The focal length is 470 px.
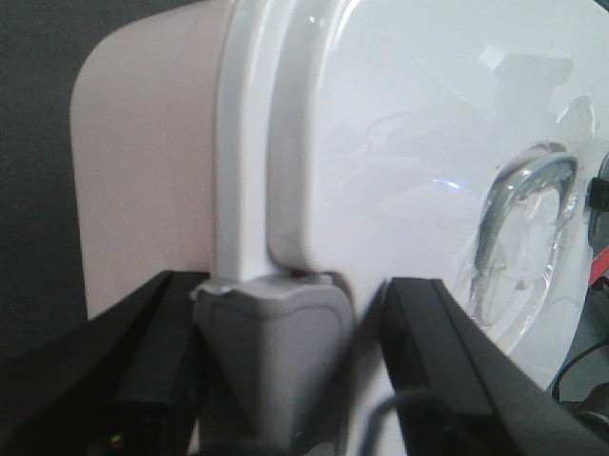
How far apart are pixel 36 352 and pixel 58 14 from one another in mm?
408

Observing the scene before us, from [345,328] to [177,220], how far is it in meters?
0.044

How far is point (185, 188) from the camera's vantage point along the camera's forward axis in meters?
0.100

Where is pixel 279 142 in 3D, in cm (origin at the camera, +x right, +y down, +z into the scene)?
(-0.3, -1.2, 8.7)

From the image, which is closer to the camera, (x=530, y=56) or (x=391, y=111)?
(x=391, y=111)

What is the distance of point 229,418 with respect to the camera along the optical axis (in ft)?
0.310

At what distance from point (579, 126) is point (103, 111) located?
16.7 centimetres

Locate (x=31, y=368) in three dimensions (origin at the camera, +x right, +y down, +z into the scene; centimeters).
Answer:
(-3.9, 2.4, 7.1)

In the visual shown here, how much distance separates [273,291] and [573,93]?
0.143 meters

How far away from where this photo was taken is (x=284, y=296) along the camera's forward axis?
0.082m

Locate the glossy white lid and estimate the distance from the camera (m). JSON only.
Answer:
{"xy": [409, 142], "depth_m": 0.108}

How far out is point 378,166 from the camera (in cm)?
10.2

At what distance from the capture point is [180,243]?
0.106 m

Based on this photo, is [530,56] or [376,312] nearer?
[376,312]

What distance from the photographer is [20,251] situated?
30.5cm

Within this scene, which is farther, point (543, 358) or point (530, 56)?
point (543, 358)

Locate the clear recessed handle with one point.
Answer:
(524, 228)

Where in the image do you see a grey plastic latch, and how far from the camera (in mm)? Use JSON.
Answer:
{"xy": [271, 362], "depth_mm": 84}

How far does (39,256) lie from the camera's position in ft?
1.009

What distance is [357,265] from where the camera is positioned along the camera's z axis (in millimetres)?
102
